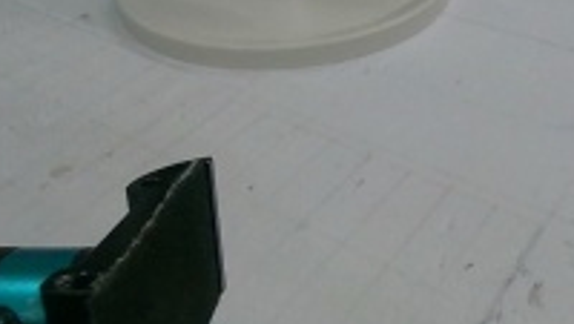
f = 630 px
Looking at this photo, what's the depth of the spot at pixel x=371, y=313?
It's roughly 20.4cm from the lens.
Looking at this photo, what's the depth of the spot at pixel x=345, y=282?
It's roughly 21.6cm from the lens.
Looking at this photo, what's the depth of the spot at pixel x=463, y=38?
It's roughly 33.3cm from the lens.
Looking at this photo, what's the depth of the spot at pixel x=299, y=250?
It's roughly 22.9cm from the lens.
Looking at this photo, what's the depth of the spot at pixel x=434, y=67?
It's roughly 31.4cm from the lens.
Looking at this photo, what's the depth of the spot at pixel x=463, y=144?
It's roughly 26.5cm from the lens.
